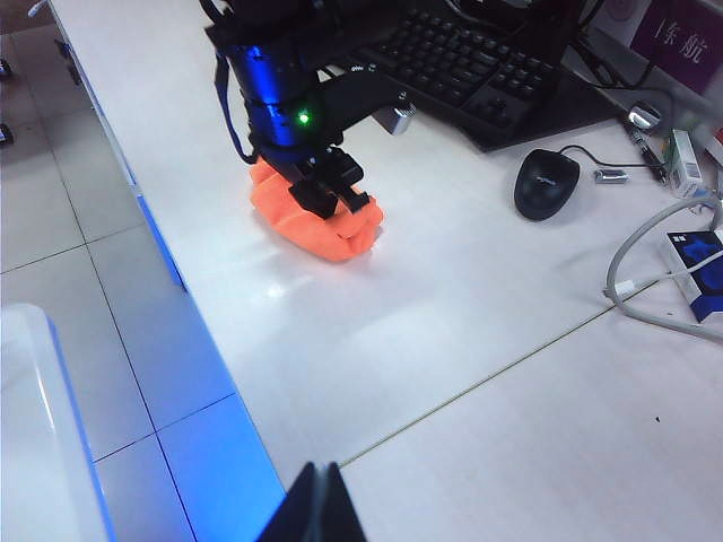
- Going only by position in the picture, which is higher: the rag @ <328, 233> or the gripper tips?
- In the picture, the rag @ <328, 233> appears higher than the gripper tips.
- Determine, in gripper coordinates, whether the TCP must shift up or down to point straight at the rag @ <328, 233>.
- Shift down.
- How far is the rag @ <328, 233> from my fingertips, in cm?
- About 38.9 centimetres straight-line.
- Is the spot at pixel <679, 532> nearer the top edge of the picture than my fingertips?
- No.
